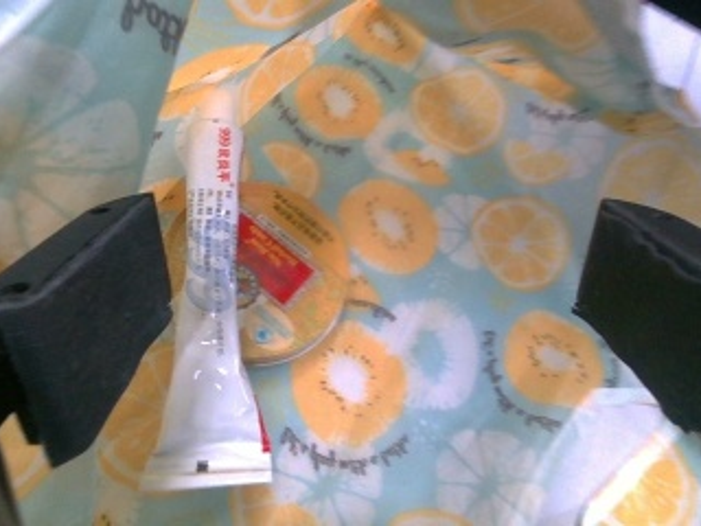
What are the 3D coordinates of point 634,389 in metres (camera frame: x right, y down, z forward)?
(0.127, 0.057, 0.214)

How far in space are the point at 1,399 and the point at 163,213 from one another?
0.145 metres

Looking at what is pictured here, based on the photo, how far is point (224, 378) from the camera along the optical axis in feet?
0.448

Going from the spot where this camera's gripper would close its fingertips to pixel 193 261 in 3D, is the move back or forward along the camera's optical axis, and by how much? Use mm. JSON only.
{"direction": "forward", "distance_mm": 36}

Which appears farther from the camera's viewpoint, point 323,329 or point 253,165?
point 253,165

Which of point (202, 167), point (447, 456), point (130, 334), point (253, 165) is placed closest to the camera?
point (130, 334)

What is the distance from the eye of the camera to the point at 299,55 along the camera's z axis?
24.9cm

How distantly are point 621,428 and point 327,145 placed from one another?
18.4cm

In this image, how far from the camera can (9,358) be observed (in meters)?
0.061

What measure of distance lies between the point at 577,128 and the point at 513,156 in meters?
0.034

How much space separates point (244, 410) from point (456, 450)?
0.303 feet

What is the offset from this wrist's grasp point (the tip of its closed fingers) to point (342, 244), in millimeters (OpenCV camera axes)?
(-6, -3, 77)

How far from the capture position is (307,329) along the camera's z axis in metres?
0.170

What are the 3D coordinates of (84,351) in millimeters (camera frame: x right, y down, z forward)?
(-40, 13, 70)

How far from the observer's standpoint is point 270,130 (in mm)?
227

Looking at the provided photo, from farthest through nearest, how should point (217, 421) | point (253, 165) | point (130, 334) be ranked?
point (253, 165) → point (217, 421) → point (130, 334)

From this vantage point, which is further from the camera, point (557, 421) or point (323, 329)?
point (557, 421)

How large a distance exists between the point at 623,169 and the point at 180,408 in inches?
7.77

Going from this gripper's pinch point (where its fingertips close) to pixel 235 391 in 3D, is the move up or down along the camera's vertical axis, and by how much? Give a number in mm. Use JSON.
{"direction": "down", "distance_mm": 42}

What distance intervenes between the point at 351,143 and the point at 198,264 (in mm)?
119

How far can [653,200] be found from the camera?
195 millimetres

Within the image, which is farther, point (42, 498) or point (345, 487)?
point (345, 487)

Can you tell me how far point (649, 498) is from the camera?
19.7 centimetres

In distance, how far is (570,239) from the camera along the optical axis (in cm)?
23.1

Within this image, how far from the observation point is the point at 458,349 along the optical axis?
203 millimetres

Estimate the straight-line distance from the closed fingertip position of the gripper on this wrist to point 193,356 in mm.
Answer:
64

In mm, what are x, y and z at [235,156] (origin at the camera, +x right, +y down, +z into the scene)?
(-40, -37, 164)
